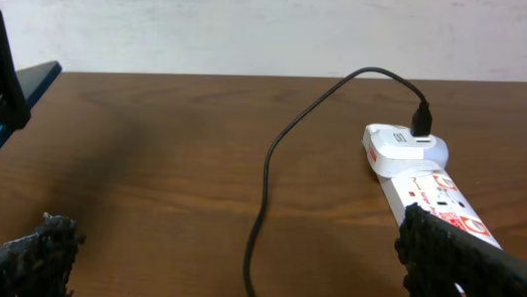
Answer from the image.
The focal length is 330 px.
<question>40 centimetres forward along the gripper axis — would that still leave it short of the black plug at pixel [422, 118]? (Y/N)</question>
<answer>N</answer>
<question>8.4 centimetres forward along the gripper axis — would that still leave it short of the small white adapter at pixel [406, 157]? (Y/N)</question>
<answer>Y</answer>
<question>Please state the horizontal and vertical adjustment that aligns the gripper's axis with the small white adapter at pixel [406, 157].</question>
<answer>right by 17.2 centimetres, then down by 8.9 centimetres</answer>
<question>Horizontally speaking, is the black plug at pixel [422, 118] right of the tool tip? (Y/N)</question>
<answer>Y</answer>
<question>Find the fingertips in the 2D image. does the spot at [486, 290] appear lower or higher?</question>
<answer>lower</answer>
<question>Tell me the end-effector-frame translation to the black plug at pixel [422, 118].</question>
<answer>right by 19.3 centimetres, then down by 5.7 centimetres, then forward by 22.8 centimetres</answer>
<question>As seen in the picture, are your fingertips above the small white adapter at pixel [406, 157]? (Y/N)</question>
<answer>N</answer>
